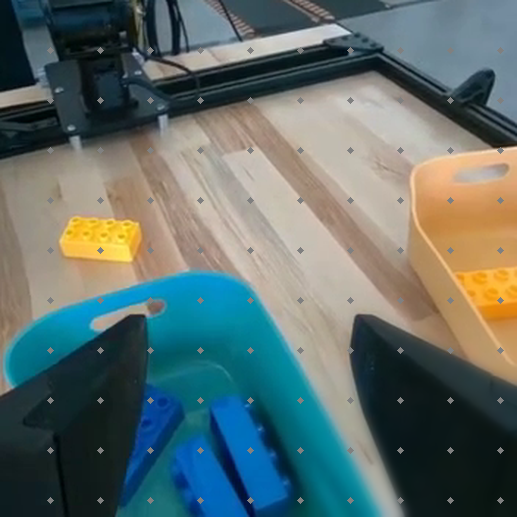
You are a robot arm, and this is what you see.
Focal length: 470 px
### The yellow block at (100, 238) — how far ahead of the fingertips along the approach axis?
29 cm.

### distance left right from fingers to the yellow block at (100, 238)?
Left by 10 cm.

